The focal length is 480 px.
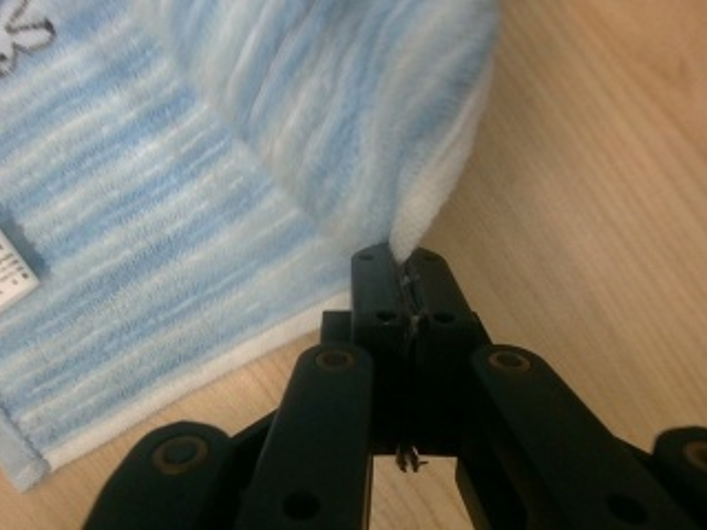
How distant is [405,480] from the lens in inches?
7.15

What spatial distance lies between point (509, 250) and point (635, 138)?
59 millimetres

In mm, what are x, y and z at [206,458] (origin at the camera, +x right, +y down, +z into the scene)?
(-18, 23, 57)

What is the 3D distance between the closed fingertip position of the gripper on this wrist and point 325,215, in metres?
0.057

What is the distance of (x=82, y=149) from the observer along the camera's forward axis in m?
0.159

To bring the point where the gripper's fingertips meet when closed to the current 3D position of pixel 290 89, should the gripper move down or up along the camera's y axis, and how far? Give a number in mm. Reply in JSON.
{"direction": "up", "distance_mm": 63}

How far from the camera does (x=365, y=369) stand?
0.235 ft

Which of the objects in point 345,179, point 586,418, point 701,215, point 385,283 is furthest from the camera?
point 701,215

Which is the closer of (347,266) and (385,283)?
(385,283)

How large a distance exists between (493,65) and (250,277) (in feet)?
0.364

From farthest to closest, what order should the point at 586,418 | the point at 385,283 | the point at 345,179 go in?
the point at 345,179, the point at 385,283, the point at 586,418

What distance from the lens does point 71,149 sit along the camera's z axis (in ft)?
0.520

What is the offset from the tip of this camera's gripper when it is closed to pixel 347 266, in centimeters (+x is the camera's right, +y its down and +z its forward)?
(-0.9, -0.6, 5.3)

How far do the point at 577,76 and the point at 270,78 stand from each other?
0.105 meters

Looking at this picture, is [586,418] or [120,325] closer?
[586,418]

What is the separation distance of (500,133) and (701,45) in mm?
77

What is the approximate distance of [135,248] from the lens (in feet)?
0.538

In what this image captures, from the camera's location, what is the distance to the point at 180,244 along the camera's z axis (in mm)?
165

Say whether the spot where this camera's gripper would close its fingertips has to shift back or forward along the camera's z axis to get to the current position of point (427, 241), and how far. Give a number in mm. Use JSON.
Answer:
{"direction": "forward", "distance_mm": 58}

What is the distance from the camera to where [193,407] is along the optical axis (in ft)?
0.567

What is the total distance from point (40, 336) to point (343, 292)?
0.107 m

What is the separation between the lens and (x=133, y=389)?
170 mm

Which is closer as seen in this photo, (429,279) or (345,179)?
(429,279)

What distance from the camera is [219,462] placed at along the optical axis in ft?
0.185

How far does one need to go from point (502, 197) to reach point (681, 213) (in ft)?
0.220

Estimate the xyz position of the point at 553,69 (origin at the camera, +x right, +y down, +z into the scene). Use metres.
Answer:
(0.069, -0.067, 0.165)

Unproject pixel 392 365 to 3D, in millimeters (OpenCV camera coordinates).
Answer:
(7, 17, 82)
